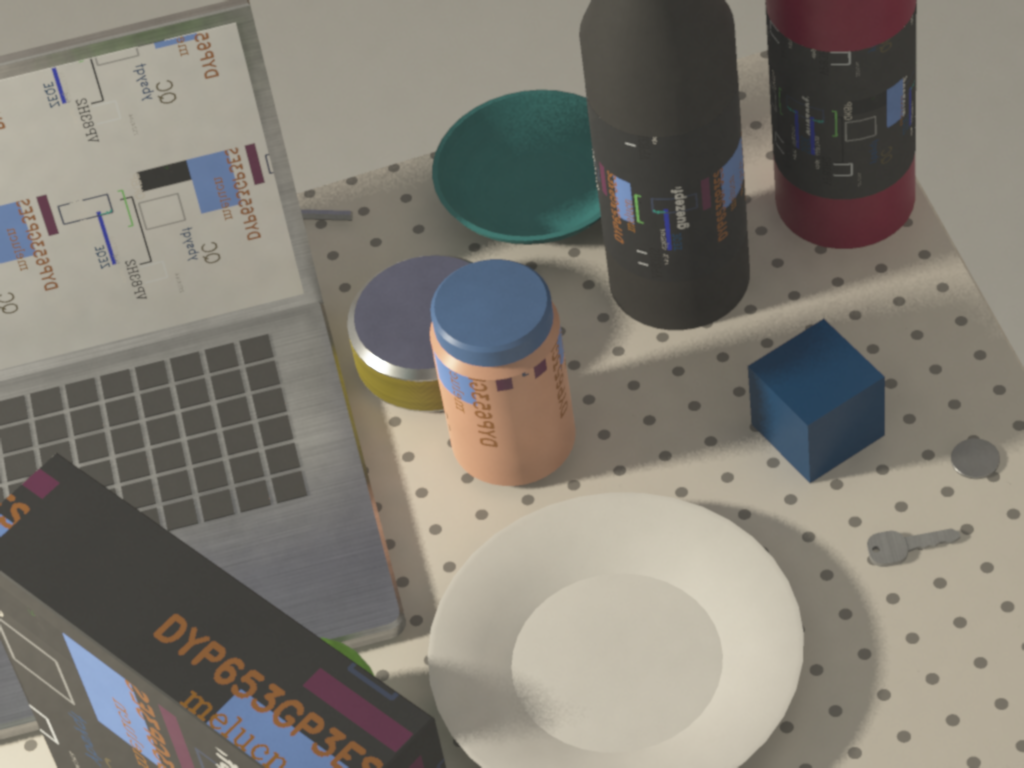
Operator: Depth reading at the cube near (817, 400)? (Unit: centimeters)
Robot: 144 cm
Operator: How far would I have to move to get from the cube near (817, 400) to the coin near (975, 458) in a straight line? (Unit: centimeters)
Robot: 9 cm
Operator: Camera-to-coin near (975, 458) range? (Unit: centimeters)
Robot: 146 cm
